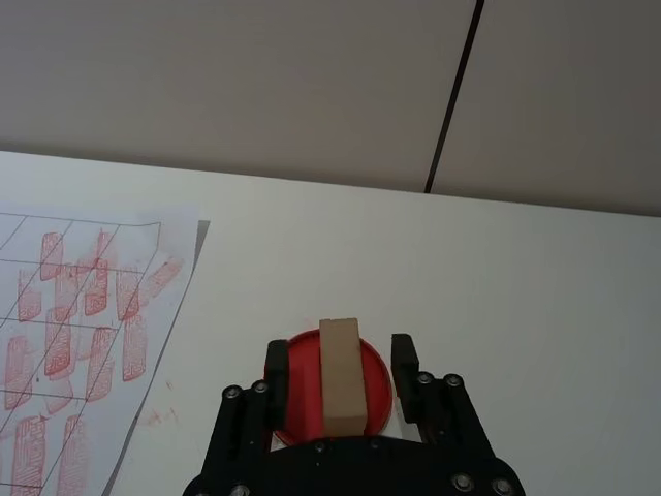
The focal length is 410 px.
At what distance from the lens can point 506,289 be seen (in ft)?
0.88

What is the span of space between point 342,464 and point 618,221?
1.030 feet

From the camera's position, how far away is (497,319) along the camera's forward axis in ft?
0.84

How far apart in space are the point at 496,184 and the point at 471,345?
14.8 centimetres

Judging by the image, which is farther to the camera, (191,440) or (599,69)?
(599,69)

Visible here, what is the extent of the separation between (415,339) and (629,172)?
22.6 cm

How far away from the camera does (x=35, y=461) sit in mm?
192

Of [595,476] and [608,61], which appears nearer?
[595,476]

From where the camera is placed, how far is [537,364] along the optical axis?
0.788ft

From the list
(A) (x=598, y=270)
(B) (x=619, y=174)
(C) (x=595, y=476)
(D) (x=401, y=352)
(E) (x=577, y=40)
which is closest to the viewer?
(D) (x=401, y=352)

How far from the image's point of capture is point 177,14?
257mm

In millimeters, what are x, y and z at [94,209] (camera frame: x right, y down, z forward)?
(-170, -28, 288)

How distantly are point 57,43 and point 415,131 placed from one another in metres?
0.26

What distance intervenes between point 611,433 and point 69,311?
31.4 centimetres

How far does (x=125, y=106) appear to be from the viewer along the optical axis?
304 millimetres

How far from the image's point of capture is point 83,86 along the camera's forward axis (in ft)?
0.97

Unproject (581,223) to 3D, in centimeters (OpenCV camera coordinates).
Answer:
(19.1, -1.9, 30.9)

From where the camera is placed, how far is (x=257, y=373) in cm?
22.6

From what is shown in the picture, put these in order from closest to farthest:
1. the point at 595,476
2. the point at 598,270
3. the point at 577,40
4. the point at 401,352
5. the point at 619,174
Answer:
1. the point at 401,352
2. the point at 595,476
3. the point at 577,40
4. the point at 598,270
5. the point at 619,174

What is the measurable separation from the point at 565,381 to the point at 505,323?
1.78 inches

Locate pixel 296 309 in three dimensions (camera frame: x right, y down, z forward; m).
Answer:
(-0.022, 0.038, 0.250)

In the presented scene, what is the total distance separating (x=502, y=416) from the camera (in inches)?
8.65

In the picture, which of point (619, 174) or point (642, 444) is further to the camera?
point (619, 174)
